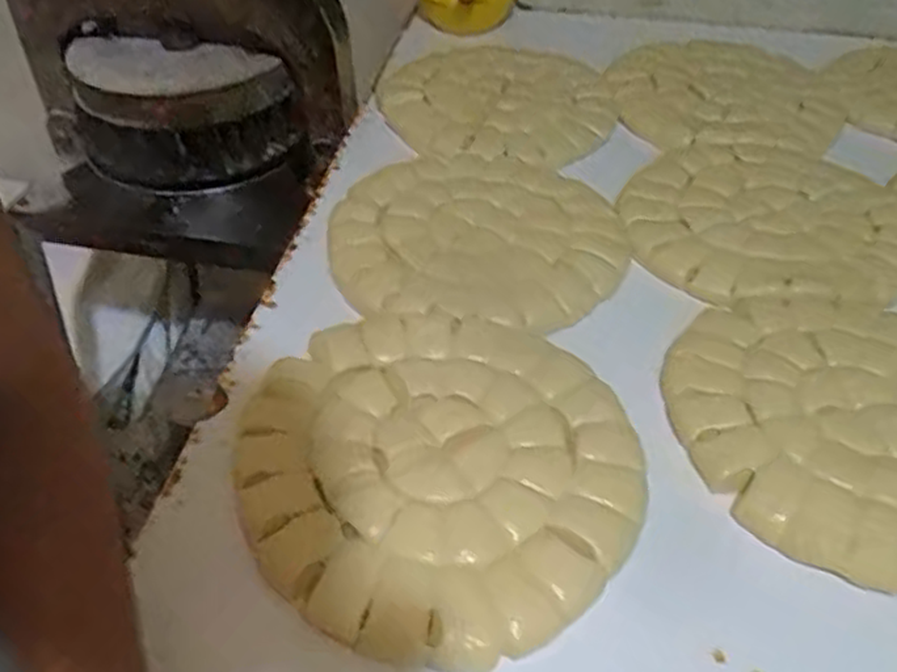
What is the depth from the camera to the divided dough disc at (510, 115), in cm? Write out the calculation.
Edge pixels: (377, 93), (616, 115)
True size across the line of sight ≈ 32.5 cm
Apparent size = √((616 − 377)² + (115 − 93)²) = 240 px
Focal length ≈ 770 px
Distance = focal length × true size ÷ apparent size = 770 × 32.5 ÷ 240 = 104.3 cm
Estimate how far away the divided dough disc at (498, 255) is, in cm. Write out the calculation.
Edge pixels: (329, 222), (629, 259)
True size across the line of sight ≈ 32.9 cm
Apparent size = √((629 − 329)² + (259 − 222)²) = 302 px
Distance = focal length × true size ÷ apparent size = 770 × 32.9 ÷ 302 = 83.9 cm
